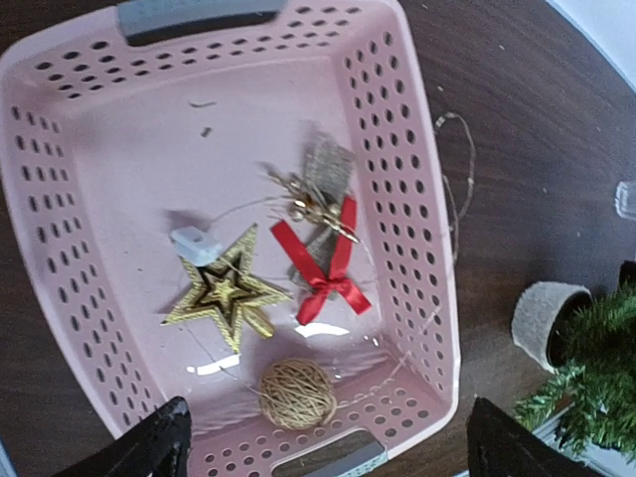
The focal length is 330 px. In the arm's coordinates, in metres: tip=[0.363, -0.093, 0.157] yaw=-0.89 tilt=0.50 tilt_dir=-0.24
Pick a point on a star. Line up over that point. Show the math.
Star: pixel (226, 293)
Spot straight below the gripper: (247, 299)
Offset right in the picture ≈ -0.015 m
Offset up in the picture ≈ 0.006 m
Picture right, in the arm's axes = (cos(yaw), sin(yaw)) = (cos(-0.89), sin(-0.89)) = (0.629, -0.777)
Picture up, in the arm's axes = (-sin(yaw), cos(yaw)) = (0.777, 0.629)
Move = offset right × picture right + offset up × picture up = -0.015 × (0.629, -0.777) + 0.006 × (0.777, 0.629) = (-0.005, 0.015) m
Goal = tip + move = (0.363, -0.093) + (-0.005, 0.015) = (0.358, -0.078) m
Distance to move = √((-0.005)² + 0.015²) = 0.016 m
Already lined up (within 0.02 m)? 0.016 < 0.02, so yes
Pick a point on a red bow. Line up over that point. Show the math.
Red bow: pixel (308, 267)
Spot straight below the gripper: (247, 299)
Offset right in the picture ≈ 0.043 m
Offset up in the picture ≈ 0.020 m
Picture right, in the arm's axes = (cos(yaw), sin(yaw)) = (cos(-0.89), sin(-0.89)) = (0.629, -0.777)
Picture up, in the arm's axes = (-sin(yaw), cos(yaw)) = (0.777, 0.629)
Move = offset right × picture right + offset up × picture up = 0.043 × (0.629, -0.777) + 0.020 × (0.777, 0.629) = (0.043, -0.021) m
Goal = tip + move = (0.363, -0.093) + (0.043, -0.021) = (0.406, -0.114) m
Distance to move = √(0.043² + (-0.021)²) = 0.048 m
Already lined up (within 0.02 m)? 0.048 ≥ 0.02, so no
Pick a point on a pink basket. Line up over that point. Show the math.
Pink basket: pixel (106, 156)
Spot straight below the gripper: (247, 299)
Offset right in the picture ≈ -0.092 m
Offset up in the picture ≈ 0.099 m
Picture right, in the arm's axes = (cos(yaw), sin(yaw)) = (cos(-0.89), sin(-0.89)) = (0.629, -0.777)
Picture up, in the arm's axes = (-sin(yaw), cos(yaw)) = (0.777, 0.629)
Move = offset right × picture right + offset up × picture up = -0.092 × (0.629, -0.777) + 0.099 × (0.777, 0.629) = (0.019, 0.134) m
Goal = tip + move = (0.363, -0.093) + (0.019, 0.134) = (0.382, 0.041) m
Distance to move = √(0.019² + 0.134²) = 0.135 m
Already lined up (within 0.02 m)? 0.135 ≥ 0.02, so no
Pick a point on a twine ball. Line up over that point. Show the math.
Twine ball: pixel (296, 399)
Spot straight below the gripper: (247, 299)
Offset right in the picture ≈ 0.021 m
Offset up in the picture ≈ -0.061 m
Picture right, in the arm's axes = (cos(yaw), sin(yaw)) = (cos(-0.89), sin(-0.89)) = (0.629, -0.777)
Picture up, in the arm's axes = (-sin(yaw), cos(yaw)) = (0.777, 0.629)
Move = offset right × picture right + offset up × picture up = 0.021 × (0.629, -0.777) + (-0.061) × (0.777, 0.629) = (-0.034, -0.055) m
Goal = tip + move = (0.363, -0.093) + (-0.034, -0.055) = (0.329, -0.148) m
Distance to move = √((-0.034)² + (-0.055)²) = 0.065 m
Already lined up (within 0.02 m)? 0.065 ≥ 0.02, so no
